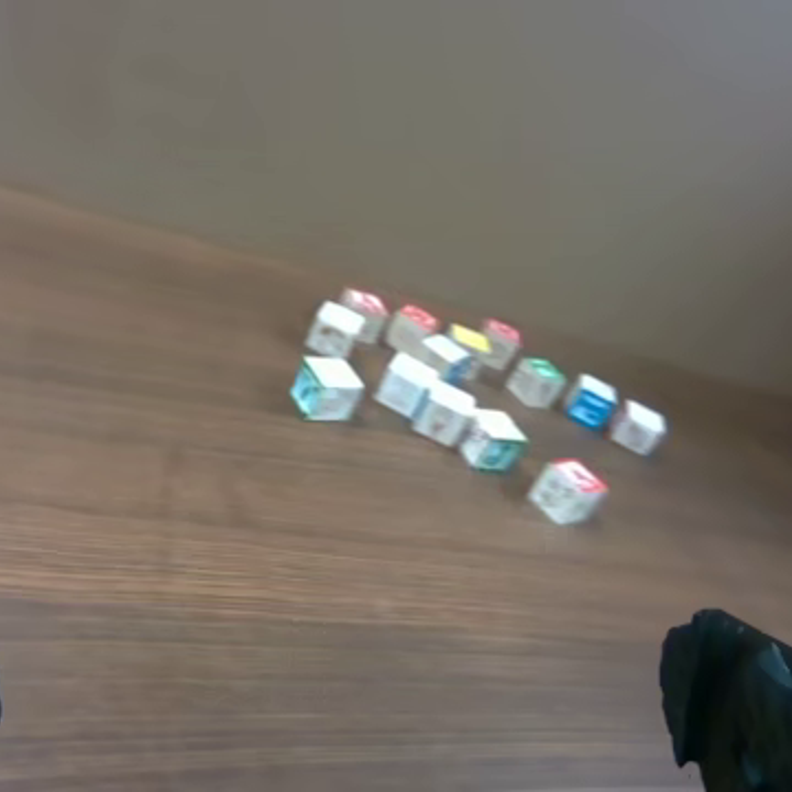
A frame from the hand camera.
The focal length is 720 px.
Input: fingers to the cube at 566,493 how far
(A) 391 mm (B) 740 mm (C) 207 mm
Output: A
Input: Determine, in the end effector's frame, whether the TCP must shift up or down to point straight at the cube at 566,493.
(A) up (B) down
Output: B
